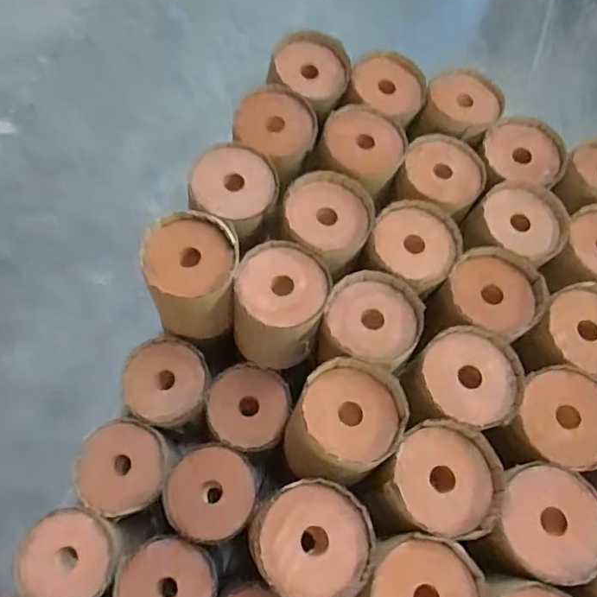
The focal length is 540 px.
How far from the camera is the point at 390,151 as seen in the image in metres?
0.53

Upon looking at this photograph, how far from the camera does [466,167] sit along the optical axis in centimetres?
54.2

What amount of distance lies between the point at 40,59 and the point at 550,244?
1044mm

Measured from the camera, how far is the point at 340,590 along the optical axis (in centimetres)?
38.8

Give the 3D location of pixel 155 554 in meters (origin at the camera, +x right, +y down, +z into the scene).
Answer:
(-0.126, 0.224, 0.480)

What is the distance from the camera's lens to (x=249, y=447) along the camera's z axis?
523 mm

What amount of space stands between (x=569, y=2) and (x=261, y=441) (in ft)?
4.34

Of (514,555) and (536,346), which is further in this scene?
(536,346)

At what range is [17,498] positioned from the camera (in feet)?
2.58

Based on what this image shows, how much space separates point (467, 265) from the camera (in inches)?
19.72

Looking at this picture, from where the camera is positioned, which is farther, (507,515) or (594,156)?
(594,156)

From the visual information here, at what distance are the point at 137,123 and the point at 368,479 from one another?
836 mm

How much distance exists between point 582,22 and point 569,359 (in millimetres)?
1142

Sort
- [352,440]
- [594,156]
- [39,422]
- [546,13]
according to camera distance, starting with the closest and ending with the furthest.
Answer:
[352,440], [594,156], [39,422], [546,13]

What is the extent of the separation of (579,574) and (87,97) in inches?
43.10

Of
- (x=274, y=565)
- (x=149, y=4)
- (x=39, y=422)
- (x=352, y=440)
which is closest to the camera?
(x=274, y=565)

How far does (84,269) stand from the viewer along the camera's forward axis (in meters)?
0.94

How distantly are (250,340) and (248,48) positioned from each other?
0.79 m

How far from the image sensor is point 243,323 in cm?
46.8

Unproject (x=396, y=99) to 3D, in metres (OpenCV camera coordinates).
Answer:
(0.106, -0.214, 0.572)

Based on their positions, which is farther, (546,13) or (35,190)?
(546,13)

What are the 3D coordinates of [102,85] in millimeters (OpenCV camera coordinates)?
(-398, -432, 1065)

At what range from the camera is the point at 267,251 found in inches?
19.00
